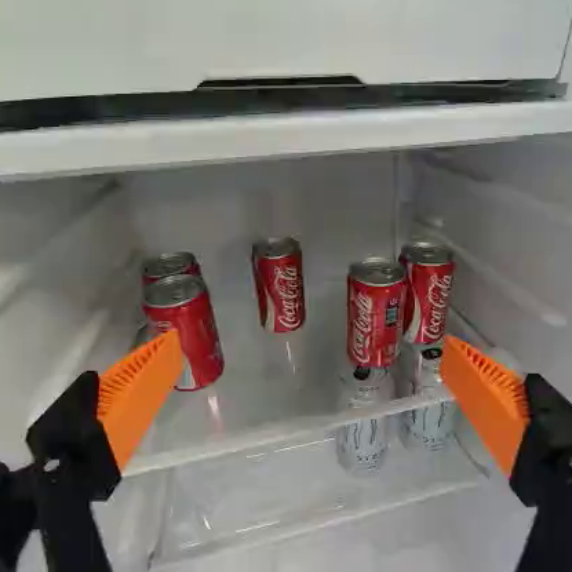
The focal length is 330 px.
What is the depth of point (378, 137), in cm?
16.9
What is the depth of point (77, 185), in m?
0.292
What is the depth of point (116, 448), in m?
0.119
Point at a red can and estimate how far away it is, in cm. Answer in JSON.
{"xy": [376, 280], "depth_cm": 29.9}
